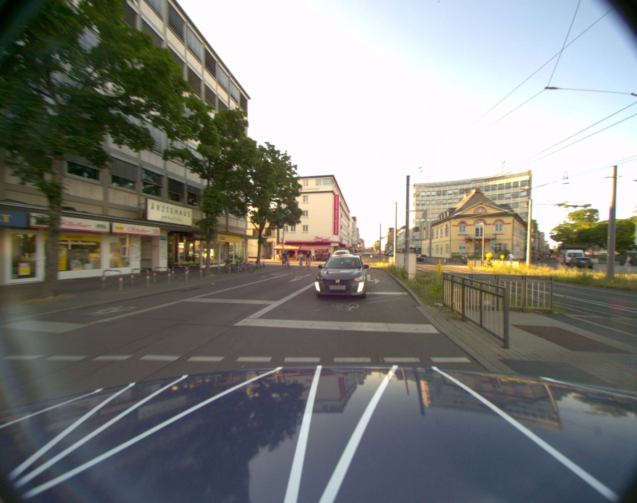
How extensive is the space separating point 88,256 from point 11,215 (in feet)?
14.0

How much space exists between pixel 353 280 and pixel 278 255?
37.7m

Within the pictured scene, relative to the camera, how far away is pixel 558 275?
14.7m

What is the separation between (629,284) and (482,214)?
3451 cm

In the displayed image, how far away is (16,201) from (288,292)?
11.8 m

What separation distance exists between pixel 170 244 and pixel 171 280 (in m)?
6.79

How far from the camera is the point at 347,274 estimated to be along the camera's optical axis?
8.13 meters

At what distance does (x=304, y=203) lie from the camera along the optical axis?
42.7 m

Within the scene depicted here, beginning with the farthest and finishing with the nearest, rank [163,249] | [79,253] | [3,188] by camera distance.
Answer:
[163,249]
[79,253]
[3,188]

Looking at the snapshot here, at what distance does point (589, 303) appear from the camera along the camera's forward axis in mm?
7781

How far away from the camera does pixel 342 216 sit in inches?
2305

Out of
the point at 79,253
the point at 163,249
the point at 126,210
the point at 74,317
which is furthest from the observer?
the point at 163,249

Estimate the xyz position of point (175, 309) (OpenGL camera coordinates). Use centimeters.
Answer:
(-443, -171, -686)

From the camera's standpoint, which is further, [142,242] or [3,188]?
[142,242]

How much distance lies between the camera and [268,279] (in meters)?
14.5

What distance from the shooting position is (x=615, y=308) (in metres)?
7.11

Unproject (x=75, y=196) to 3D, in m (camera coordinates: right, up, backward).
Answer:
(-11.97, 2.82, -10.98)

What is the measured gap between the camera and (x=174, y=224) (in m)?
14.6

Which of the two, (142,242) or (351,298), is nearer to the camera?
(351,298)

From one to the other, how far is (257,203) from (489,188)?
8527 cm

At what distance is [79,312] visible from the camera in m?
6.40

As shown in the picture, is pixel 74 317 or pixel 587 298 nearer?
pixel 74 317

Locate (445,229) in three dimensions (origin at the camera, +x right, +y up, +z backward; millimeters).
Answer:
(27552, 5337, -48949)
